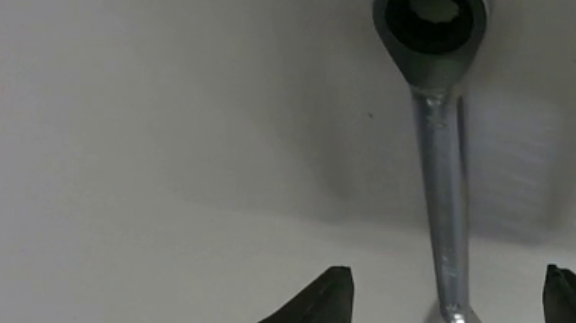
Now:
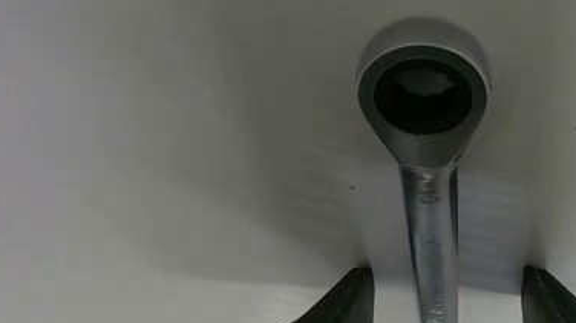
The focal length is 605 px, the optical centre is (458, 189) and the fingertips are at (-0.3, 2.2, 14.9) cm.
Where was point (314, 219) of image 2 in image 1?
[334, 148]
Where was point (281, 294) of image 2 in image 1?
[301, 228]
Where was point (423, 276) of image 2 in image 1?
[434, 211]
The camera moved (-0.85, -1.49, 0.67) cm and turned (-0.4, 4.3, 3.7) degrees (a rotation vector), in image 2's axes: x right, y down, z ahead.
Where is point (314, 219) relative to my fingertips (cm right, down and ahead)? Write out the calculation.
In image 1: (334, 148)
Lens distortion: small
With the camera's turn undone = (334, 148) rotated by (0.4, -4.3, -3.7) degrees = (283, 153)
Disparity in y = 153 - 219 = -66 px
Pixels from centre = 153 - 189 = -36 px
Depth = (focal length · move down - pixels from centre · move ahead) / disparity = (605 · (-1.49) - (-36) · 0.67) / (-66) = (-901.45 - (-24.12)) / (-66) = -877.33 / (-66) = 13.3 cm
Right of the camera = (x - centre x) · depth / focal length = (314 - 458) · 13.3 / 605 = -3.2 cm
Down from the camera = (y - centre y) · depth / focal length = (219 - 189) · 13.3 / 605 = 0.7 cm
Offset = (right, down, depth) - fingertips = (-3.2, 0.7, 13.3) - (-0.3, 2.2, 14.9) = (-2.9, -1.5, -1.6) cm
Between the fingers? no
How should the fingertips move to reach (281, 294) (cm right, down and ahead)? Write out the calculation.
In image 1: (301, 228)
Lens distortion: small
With the camera's turn undone = (301, 228) rotated by (0.4, -4.3, -3.7) degrees = (254, 236)
Disparity in y = 236 - 294 = -58 px
Pixels from centre = 236 - 189 = 47 px
Depth = (focal length · move down - pixels from centre · move ahead) / disparity = (605 · (-1.49) - 47 · 0.67) / (-58) = (-901.45 - 31.49) / (-58) = -932.94 / (-58) = 16.1 cm
Right of the camera = (x - centre x) · depth / focal length = (281 - 458) · 16.1 / 605 = -4.7 cm
Down from the camera = (y - centre y) · depth / focal length = (294 - 189) · 16.1 / 605 = 2.8 cm
Offset = (right, down, depth) - fingertips = (-4.7, 2.8, 16.1) - (-0.3, 2.2, 14.9) = (-4.4, 0.6, 1.2) cm
Between the fingers? maybe
